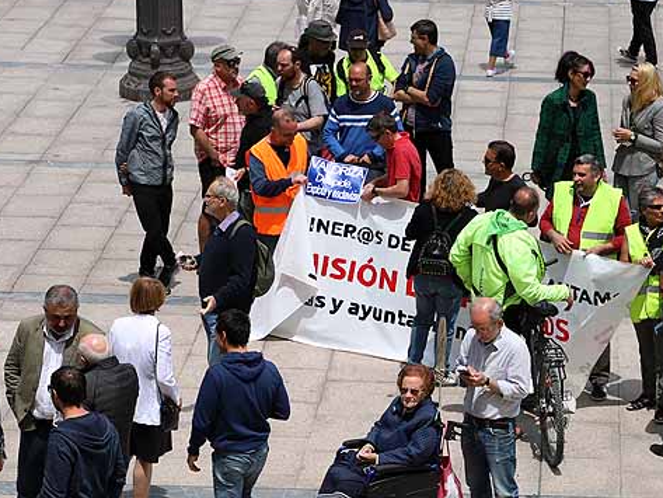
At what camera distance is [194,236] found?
51.7 feet

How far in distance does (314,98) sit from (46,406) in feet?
18.5

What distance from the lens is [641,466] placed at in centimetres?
1199

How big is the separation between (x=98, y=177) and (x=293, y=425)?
16.6 feet

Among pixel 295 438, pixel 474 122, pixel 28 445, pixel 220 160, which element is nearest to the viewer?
pixel 28 445

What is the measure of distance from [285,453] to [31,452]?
2.54 m

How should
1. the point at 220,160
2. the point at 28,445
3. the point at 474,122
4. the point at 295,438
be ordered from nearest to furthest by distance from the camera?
1. the point at 28,445
2. the point at 295,438
3. the point at 220,160
4. the point at 474,122

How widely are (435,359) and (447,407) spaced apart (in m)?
0.65

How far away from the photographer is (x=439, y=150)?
51.7 ft

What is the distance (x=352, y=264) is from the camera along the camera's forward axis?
13706 millimetres

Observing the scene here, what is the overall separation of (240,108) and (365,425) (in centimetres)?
285

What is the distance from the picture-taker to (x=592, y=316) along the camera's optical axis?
12.6 meters

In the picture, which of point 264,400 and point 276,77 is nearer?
point 264,400

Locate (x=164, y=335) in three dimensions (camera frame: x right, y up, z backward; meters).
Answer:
(-0.84, -0.44, -10.66)

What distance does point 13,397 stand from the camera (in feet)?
34.5

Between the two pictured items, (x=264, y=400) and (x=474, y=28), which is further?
(x=474, y=28)

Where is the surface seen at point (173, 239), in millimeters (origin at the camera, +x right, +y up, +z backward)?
(-1172, 73, -15706)

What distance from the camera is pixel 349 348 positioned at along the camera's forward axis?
541 inches

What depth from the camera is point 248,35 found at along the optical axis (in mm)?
21433

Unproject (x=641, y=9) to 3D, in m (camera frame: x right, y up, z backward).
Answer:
(2.92, 2.27, -19.67)

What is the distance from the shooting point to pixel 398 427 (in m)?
10.2

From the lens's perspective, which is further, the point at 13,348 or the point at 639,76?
the point at 639,76

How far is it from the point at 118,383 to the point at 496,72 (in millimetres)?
10364
